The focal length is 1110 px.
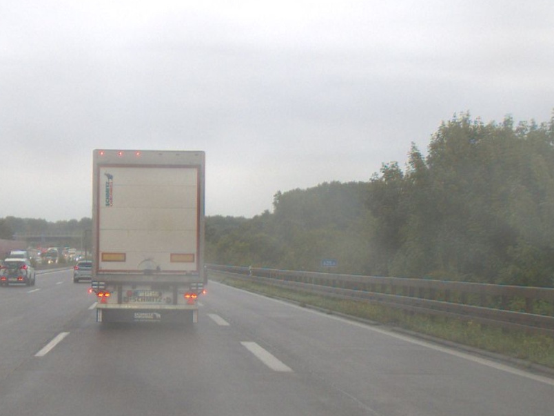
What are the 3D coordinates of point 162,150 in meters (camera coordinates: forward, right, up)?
(24.59, -2.53, 1.21)

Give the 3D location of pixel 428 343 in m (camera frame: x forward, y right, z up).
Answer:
(22.02, 2.95, -2.52)

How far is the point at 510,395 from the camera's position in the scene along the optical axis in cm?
1356

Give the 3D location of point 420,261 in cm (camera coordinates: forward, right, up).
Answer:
(4114, 519, -186)

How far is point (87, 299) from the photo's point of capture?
2419cm

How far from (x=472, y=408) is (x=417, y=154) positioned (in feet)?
104

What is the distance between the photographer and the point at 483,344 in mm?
20609

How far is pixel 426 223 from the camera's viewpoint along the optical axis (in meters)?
43.8

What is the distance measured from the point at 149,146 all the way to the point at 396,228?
1065 inches

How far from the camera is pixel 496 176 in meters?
41.4

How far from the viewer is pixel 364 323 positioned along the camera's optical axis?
93.3ft

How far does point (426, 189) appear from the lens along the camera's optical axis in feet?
145

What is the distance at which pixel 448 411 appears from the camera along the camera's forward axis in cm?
1187

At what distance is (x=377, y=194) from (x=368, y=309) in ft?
68.8

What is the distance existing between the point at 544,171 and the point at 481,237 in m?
2.94

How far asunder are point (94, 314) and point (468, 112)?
25.7 metres

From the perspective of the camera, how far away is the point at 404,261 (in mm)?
41480

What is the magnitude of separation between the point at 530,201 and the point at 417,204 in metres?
11.0
